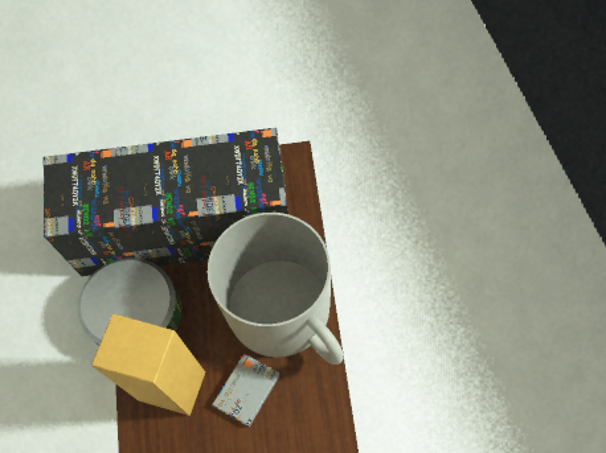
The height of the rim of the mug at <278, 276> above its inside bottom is 9.5 centimetres.
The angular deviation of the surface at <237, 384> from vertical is 90°.
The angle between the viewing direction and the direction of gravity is 25°.
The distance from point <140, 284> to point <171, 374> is 12.3 centimetres.
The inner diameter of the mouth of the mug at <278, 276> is 9.2 centimetres.
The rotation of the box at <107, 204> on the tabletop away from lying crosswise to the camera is 7°.
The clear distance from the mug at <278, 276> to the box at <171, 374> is 3.9 centimetres.
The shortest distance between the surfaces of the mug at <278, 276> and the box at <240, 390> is 0.7 centimetres.
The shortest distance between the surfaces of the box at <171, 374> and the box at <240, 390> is 1.7 centimetres.
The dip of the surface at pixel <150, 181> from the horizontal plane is 0°.
